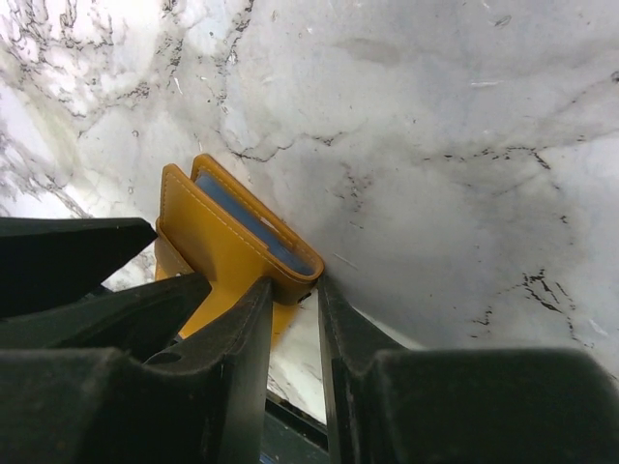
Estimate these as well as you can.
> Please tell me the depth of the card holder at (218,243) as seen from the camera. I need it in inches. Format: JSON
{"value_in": 6.1}
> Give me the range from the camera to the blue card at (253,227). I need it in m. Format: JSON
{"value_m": 0.150}
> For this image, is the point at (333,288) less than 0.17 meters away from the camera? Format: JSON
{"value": true}
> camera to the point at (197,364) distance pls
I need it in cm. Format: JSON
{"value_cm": 6.8}
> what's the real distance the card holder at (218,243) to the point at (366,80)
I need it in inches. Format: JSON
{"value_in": 3.4}
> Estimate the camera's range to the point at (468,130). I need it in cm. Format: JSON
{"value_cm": 9.3}
